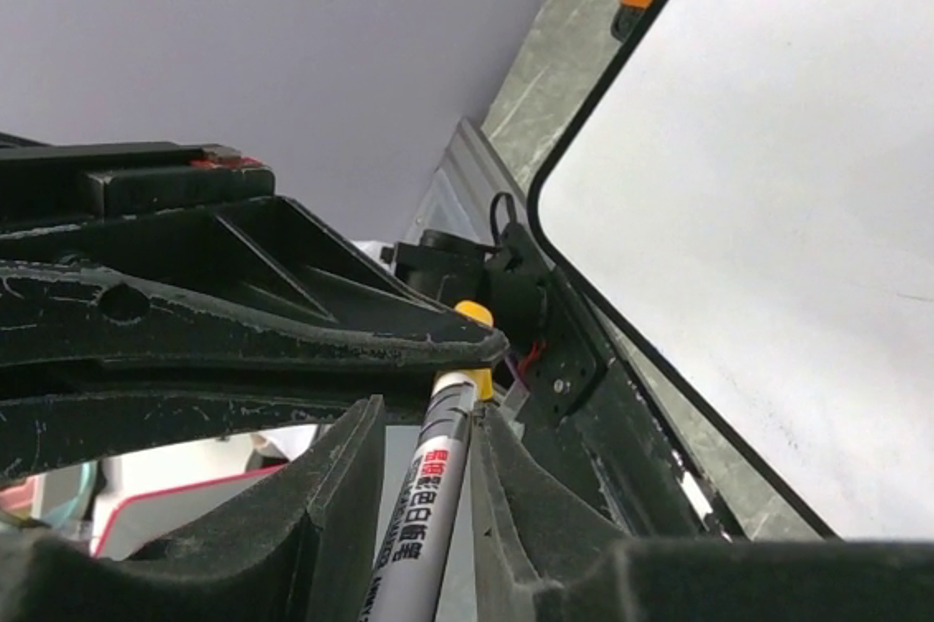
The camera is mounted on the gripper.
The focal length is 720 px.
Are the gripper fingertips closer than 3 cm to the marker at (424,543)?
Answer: No.
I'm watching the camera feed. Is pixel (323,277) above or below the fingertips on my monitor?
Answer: Above.
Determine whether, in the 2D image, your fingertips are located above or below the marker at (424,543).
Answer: Above.
